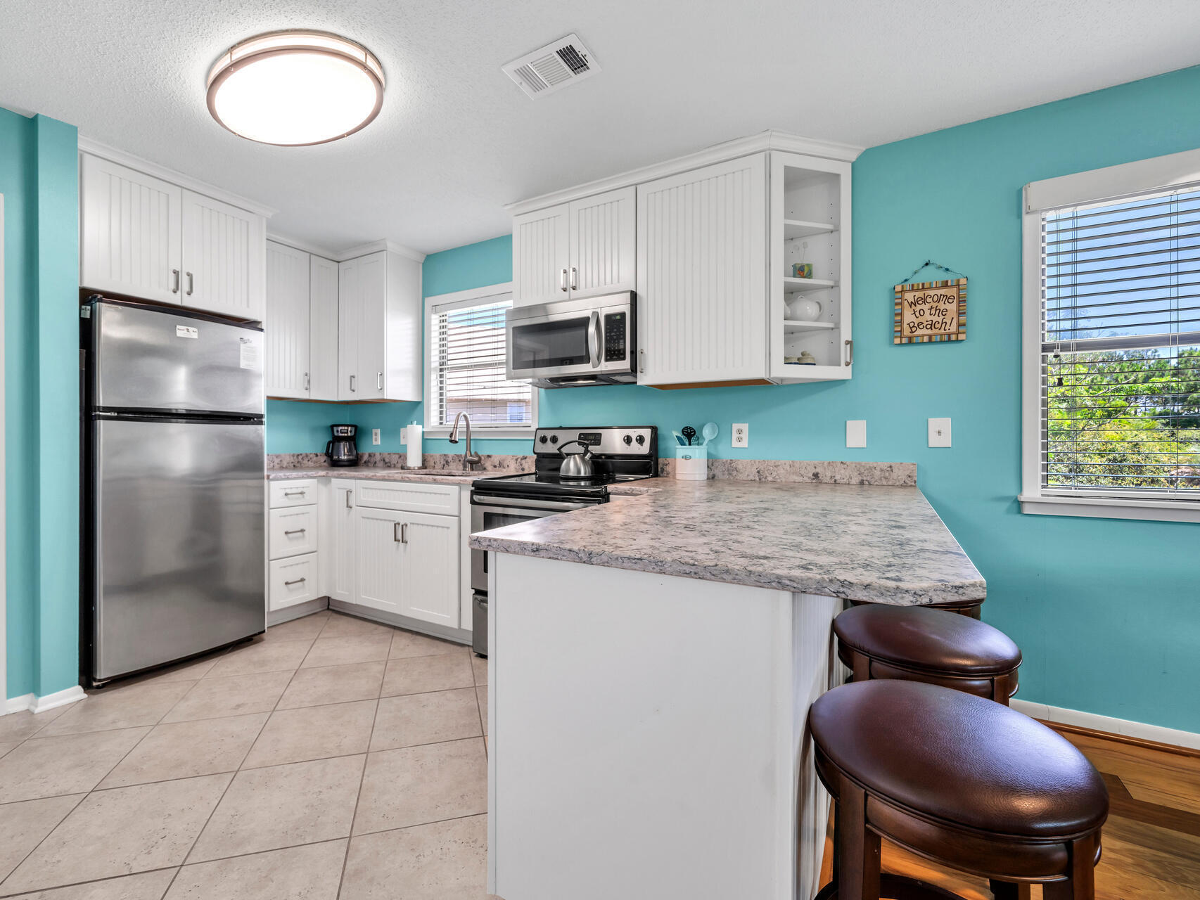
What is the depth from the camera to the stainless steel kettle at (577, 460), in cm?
277.3
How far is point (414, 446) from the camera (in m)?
3.730
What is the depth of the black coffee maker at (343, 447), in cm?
405.5
